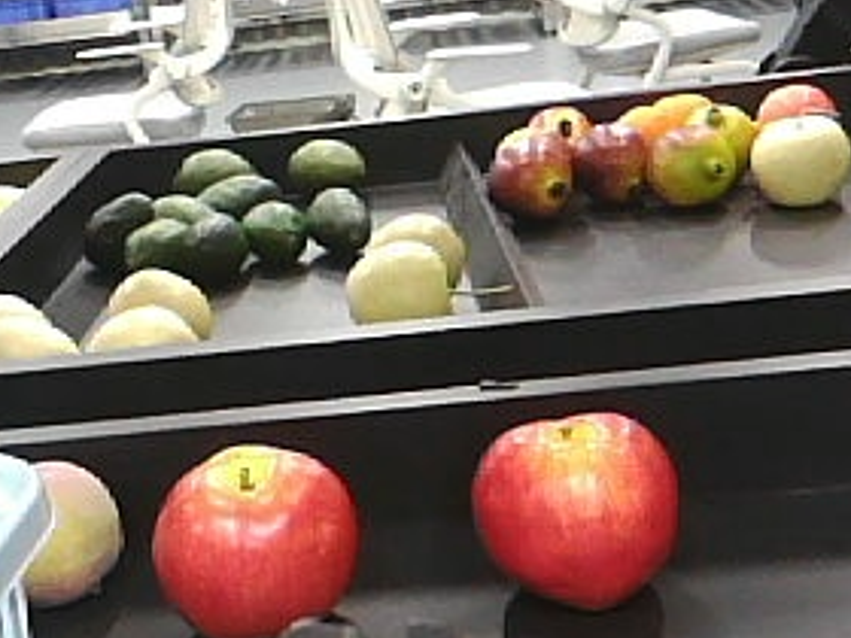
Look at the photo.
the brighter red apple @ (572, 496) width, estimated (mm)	93
